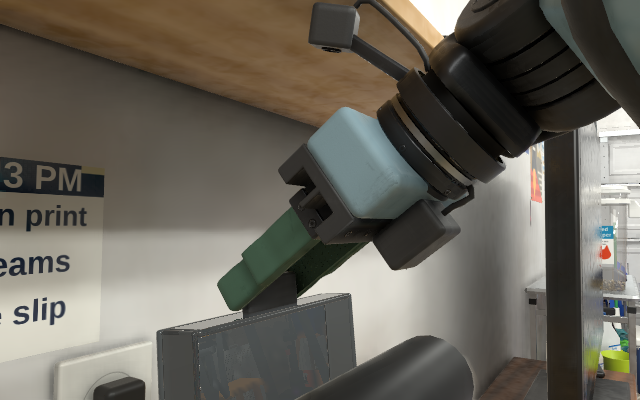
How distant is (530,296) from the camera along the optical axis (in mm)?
2055

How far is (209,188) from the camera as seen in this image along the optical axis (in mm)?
498

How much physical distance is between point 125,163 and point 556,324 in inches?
29.62

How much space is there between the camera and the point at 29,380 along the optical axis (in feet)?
1.128

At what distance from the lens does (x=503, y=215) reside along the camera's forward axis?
174.2 centimetres

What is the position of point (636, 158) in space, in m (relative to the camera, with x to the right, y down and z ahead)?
(2.683, -0.352, 4.090)

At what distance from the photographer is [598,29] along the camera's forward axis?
0.415ft

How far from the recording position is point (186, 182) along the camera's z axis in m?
0.472

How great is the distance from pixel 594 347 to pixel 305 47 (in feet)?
3.712

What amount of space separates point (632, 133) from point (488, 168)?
462.9cm

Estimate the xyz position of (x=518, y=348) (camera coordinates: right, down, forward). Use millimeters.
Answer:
(800, 599, 1945)

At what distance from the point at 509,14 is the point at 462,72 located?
32mm

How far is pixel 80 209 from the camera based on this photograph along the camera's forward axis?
378 mm

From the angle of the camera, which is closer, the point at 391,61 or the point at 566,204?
the point at 391,61

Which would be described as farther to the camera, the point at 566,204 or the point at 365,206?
the point at 566,204

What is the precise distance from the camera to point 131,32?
343 mm

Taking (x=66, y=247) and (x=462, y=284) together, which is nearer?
(x=66, y=247)

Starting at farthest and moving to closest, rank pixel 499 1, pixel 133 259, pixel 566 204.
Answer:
pixel 566 204, pixel 133 259, pixel 499 1

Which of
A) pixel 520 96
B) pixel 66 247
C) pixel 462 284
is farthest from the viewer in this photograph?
pixel 462 284

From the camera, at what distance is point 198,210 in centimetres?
48.4

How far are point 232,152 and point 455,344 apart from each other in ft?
3.005

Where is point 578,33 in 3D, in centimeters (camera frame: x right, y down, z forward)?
(7.2, -4.7, 13.5)

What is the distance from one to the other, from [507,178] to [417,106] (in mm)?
1724
